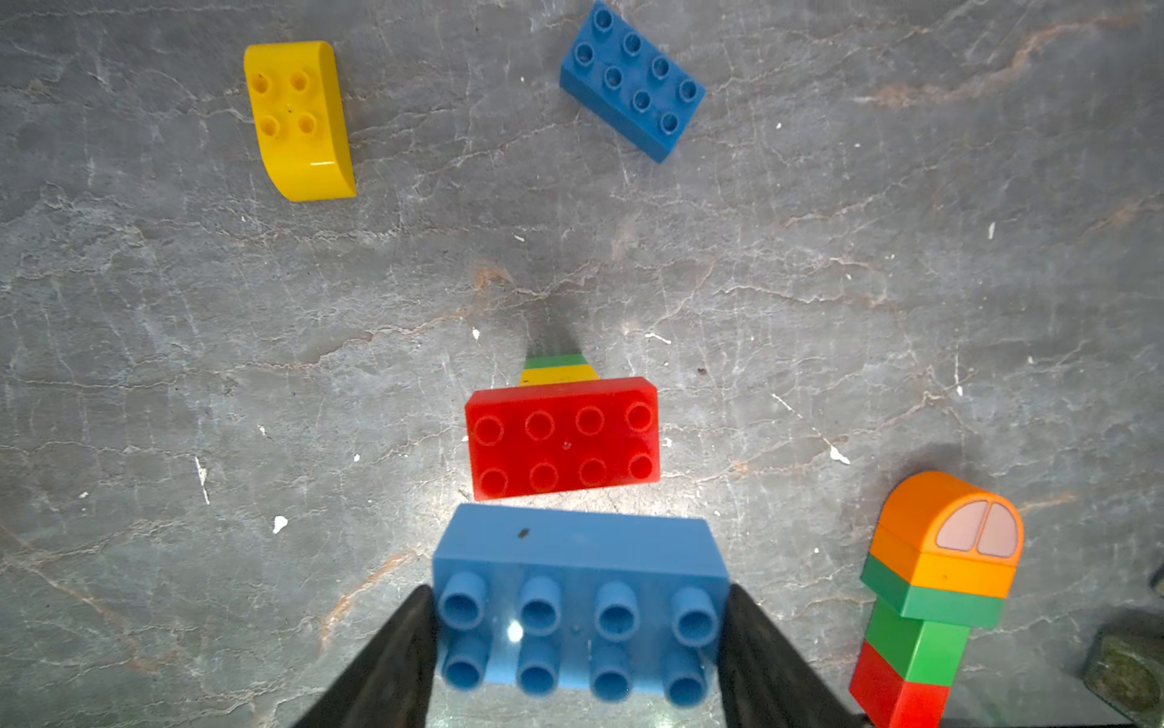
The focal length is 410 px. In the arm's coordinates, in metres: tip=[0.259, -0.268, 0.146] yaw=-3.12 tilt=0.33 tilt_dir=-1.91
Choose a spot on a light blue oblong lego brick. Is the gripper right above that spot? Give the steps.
Light blue oblong lego brick: pixel (579, 605)
Going straight down, the gripper lands at: (577, 599)
Gap right in the picture ≈ 0.000 m
Gap up in the picture ≈ 0.006 m
Picture right, in the arm's axes = (cos(yaw), sin(yaw)) = (cos(-3.12), sin(-3.12)) = (-1.000, -0.022)
Picture up, in the arm's axes = (-sin(yaw), cos(yaw)) = (0.022, -1.000)
Move = gap right * picture right + gap up * picture up = 0.000 * (-1.000, -0.022) + 0.006 * (0.022, -1.000) = (0.000, -0.006) m
Goal = tip + move = (0.259, -0.268) + (0.000, -0.006) = (0.259, -0.274) m
Length of the move = sqrt(0.000^2 + (-0.006)^2) = 0.006 m
Lined up (within 0.02 m)? 0.006 < 0.02, so yes
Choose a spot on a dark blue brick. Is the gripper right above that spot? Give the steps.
Dark blue brick: pixel (632, 78)
Going straight down, the gripper lands at: (577, 599)
Gap right in the picture ≈ 0.041 m
Gap up in the picture ≈ 0.161 m
Picture right, in the arm's axes = (cos(yaw), sin(yaw)) = (cos(-3.12), sin(-3.12)) = (-1.000, -0.022)
Picture up, in the arm's axes = (-sin(yaw), cos(yaw)) = (0.022, -1.000)
Move = gap right * picture right + gap up * picture up = 0.041 * (-1.000, -0.022) + 0.161 * (0.022, -1.000) = (-0.037, -0.162) m
Goal = tip + move = (0.259, -0.268) + (-0.037, -0.162) = (0.222, -0.430) m
Length of the move = sqrt((-0.037)^2 + (-0.162)^2) = 0.166 m
Lined up (within 0.02 m)? 0.166 >= 0.02, so no
